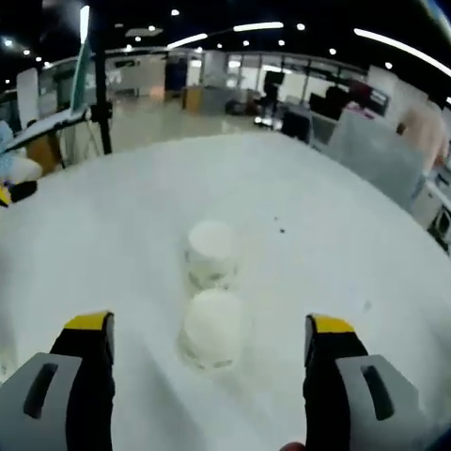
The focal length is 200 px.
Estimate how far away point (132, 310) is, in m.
0.212
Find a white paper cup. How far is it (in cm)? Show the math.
Position in the image: (210, 253)
Edges: (185, 258), (236, 254)
Apparent size = sqrt((236 - 185)^2 + (258 - 254)^2) = 51 px
Physical size: about 5.0 cm
Depth = focal length * physical size / apparent size = 200 * 5.0 / 51 = 19.6 cm
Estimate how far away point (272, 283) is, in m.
0.256
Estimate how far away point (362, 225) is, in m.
0.376
